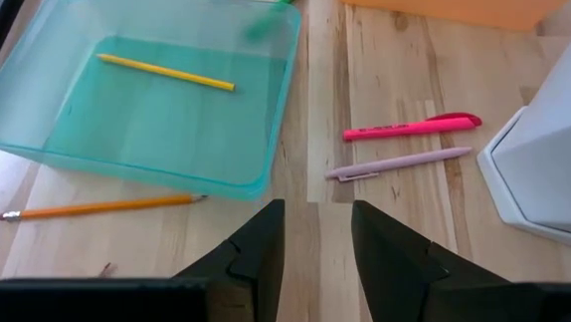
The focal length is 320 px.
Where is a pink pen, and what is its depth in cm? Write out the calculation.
Pixel: (411, 129)
Edge pixels: (344, 133), (480, 119)
Span in pixels = sqrt((480 - 344)^2 + (133 - 119)^2) = 137 px
Real span: about 13.6 cm
Distance from the camera = focal length * real span / span in pixels = 320 * 13.6 / 137 = 31.8 cm
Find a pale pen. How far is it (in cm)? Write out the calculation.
Pixel: (397, 164)
Edge pixels: (327, 177), (470, 150)
Span in pixels = sqrt((470 - 327)^2 + (177 - 150)^2) = 146 px
Real span: about 14.2 cm
Distance from the camera = focal length * real span / span in pixels = 320 * 14.2 / 146 = 31.1 cm
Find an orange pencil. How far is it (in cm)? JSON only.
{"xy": [99, 209], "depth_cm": 30.0}
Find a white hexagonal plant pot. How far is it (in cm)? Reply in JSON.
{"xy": [561, 167], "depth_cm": 20.8}
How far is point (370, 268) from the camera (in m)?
0.090
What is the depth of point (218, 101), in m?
0.342
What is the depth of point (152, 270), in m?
0.280
